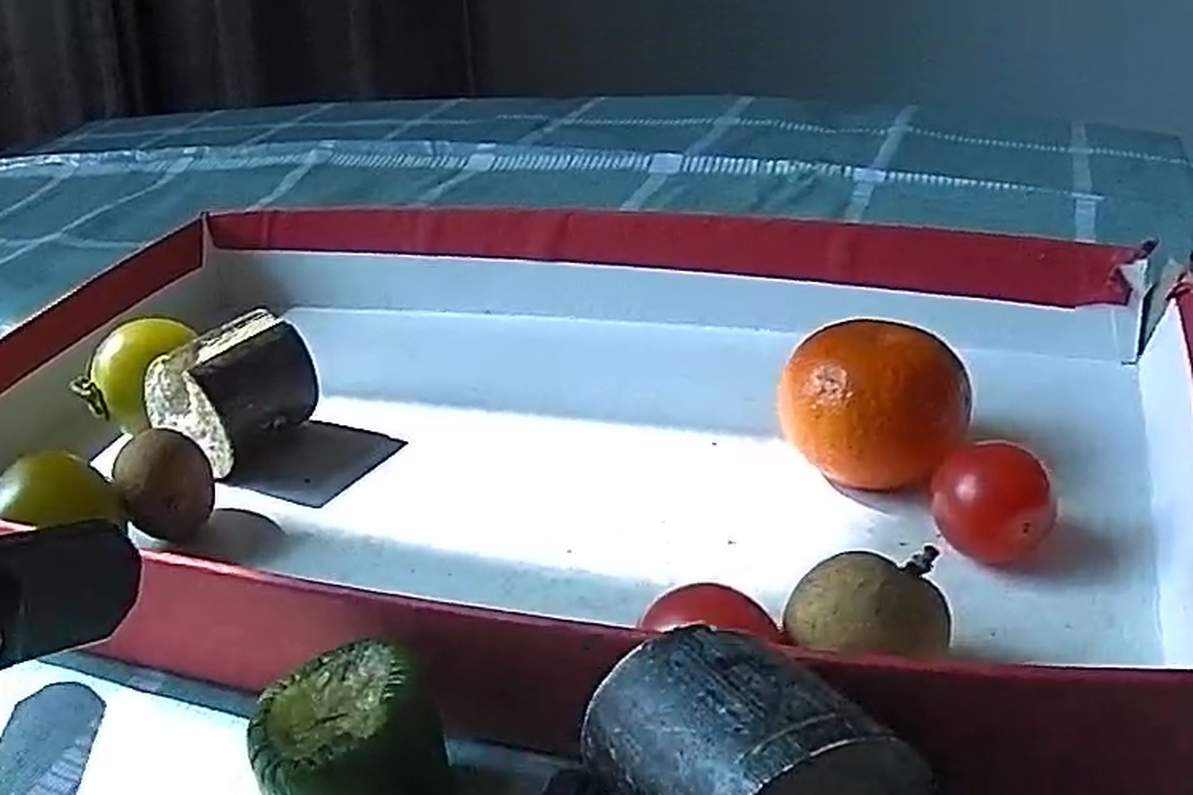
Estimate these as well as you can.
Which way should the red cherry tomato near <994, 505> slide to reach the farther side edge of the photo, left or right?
Left.
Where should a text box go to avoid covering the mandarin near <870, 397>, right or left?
Left.
